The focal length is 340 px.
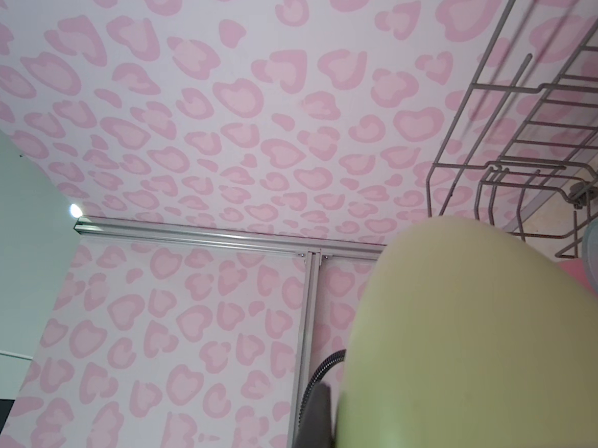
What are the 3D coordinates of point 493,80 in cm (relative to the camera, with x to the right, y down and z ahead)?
(24.7, -17.0, 39.9)

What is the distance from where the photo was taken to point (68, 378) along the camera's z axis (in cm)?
77.2

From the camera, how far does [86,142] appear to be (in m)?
0.656

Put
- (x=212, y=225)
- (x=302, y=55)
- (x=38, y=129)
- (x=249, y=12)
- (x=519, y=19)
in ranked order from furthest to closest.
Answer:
1. (x=212, y=225)
2. (x=38, y=129)
3. (x=302, y=55)
4. (x=249, y=12)
5. (x=519, y=19)

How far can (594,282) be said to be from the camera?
246mm

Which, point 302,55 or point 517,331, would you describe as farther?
point 302,55

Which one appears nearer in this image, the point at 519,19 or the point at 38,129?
the point at 519,19

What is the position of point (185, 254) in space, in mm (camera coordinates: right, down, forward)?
(-263, 66, 868)

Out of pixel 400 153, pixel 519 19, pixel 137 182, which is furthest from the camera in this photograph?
pixel 137 182

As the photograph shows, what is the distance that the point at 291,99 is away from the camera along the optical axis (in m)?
0.492

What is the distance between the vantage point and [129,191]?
0.779 m

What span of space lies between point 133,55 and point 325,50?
0.847 ft

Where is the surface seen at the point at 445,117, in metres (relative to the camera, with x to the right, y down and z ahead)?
(0.212, -0.144, 0.464)

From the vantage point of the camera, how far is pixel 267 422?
713 millimetres

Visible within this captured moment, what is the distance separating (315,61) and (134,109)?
1.016ft

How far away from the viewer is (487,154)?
507 millimetres

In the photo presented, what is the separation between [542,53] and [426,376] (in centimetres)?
44.8

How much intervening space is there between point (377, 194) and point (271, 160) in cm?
20.8

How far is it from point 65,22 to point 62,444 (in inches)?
27.21

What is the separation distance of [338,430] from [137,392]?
0.800 m

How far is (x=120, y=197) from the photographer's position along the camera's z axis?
0.807 m

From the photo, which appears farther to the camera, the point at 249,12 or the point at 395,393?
the point at 249,12

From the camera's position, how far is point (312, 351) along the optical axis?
765 mm
